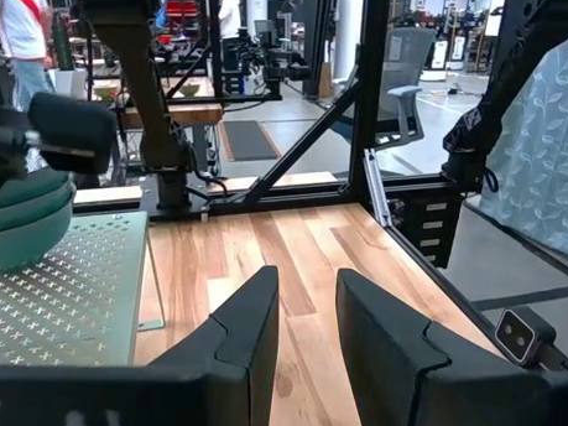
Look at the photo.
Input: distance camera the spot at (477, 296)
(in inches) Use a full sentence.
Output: The distance between the lens and the spot at (477, 296) is 83.8 in.
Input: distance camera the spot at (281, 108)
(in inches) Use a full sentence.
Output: The distance between the lens and the spot at (281, 108) is 194.9 in.
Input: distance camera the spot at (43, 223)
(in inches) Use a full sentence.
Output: The distance between the lens and the spot at (43, 223) is 12.2 in.
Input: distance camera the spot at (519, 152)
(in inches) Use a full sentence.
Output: The distance between the lens and the spot at (519, 152) is 100.3 in.
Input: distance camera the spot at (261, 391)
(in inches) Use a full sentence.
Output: The distance between the lens and the spot at (261, 391) is 2.7 in.
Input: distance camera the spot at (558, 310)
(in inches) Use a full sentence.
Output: The distance between the lens and the spot at (558, 310) is 79.3 in.
